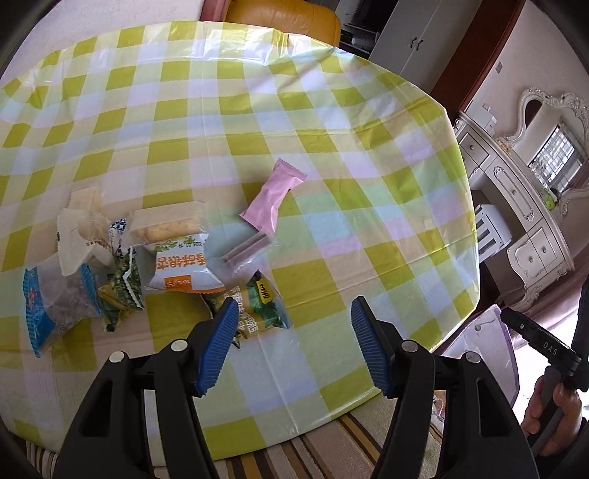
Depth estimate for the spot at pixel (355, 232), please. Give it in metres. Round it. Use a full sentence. Seen from the camera, the spot at pixel (355, 232) lies at a depth of 0.26 m.
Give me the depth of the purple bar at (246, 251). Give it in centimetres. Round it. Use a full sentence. Measured from the camera, the purple bar at (246, 251) is 19 cm away.
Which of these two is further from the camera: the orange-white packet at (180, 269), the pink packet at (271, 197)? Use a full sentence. Measured from the camera, the farther of the orange-white packet at (180, 269) and the pink packet at (271, 197) is the pink packet.
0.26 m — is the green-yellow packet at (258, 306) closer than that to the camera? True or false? True.
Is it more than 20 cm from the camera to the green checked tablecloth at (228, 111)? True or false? True.
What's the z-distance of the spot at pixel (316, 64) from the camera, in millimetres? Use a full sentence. The camera is separated from the spot at pixel (316, 64) by 379 mm.
